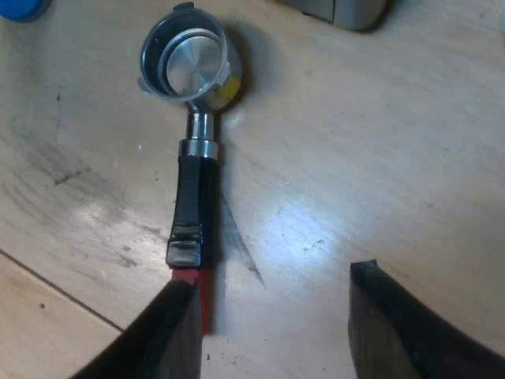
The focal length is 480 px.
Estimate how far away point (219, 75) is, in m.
0.29
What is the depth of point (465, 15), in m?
0.30
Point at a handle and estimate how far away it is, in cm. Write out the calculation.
Location: (192, 234)
Edges: (187, 267), (199, 156)
Size in the image = √((199 - 187)² + (267 - 156)²) = 112 px
Real size ≈ 7.0 cm
Distance = focal length × real size / size in the image = 480 × 7.0 / 112 = 30.0 cm
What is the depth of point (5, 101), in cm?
37.6
